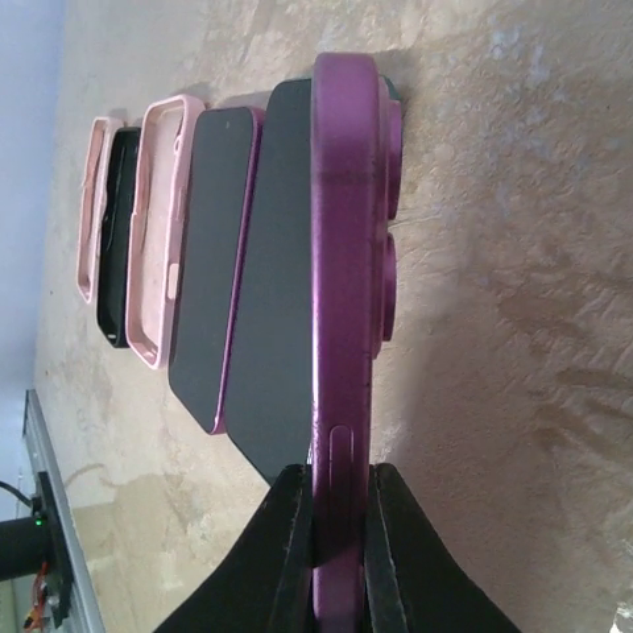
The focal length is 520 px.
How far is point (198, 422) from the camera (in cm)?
24.7
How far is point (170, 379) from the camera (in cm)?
28.0
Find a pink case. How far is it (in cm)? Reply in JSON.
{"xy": [95, 154], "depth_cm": 46.2}
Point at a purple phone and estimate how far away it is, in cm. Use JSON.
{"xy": [356, 119], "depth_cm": 5.8}
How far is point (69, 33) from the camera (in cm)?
63.0
